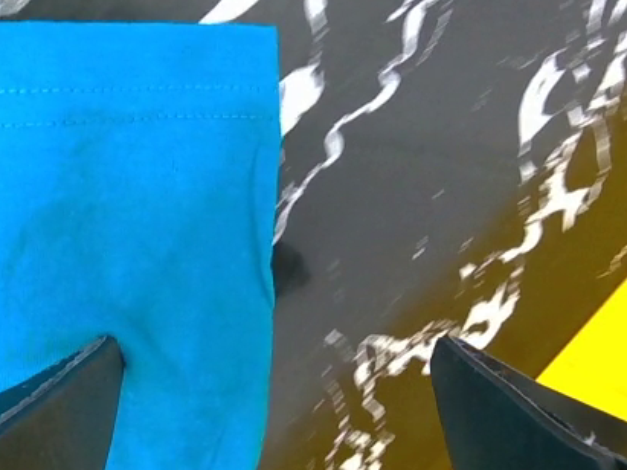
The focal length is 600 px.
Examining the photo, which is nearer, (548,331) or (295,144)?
(295,144)

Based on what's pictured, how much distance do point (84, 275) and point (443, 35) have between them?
11.8 cm

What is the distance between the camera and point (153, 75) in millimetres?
138

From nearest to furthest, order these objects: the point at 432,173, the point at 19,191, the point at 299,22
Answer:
the point at 19,191 → the point at 299,22 → the point at 432,173

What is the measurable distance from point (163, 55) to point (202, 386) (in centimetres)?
8.6

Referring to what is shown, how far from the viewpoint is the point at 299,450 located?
0.185 meters

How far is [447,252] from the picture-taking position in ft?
0.638

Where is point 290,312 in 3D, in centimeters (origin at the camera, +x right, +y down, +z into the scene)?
(-0.7, 2.2, 17.2)

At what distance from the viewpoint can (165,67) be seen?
5.47 inches

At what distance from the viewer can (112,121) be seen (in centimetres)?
13.5

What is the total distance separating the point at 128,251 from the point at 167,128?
0.031 m

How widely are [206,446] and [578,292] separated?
15.1cm

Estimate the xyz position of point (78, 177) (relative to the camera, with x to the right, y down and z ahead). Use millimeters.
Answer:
(-53, -13, 134)

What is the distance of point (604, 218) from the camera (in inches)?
8.93

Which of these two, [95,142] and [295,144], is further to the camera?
[295,144]

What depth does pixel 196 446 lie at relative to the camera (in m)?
0.164

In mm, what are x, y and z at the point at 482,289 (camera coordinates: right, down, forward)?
(57, 19, 206)

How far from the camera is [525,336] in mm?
222

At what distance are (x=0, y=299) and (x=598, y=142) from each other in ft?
0.644

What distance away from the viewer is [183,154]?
0.473 ft

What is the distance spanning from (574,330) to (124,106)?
0.604 feet

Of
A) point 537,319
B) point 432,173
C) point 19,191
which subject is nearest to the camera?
point 19,191

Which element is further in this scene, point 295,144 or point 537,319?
point 537,319
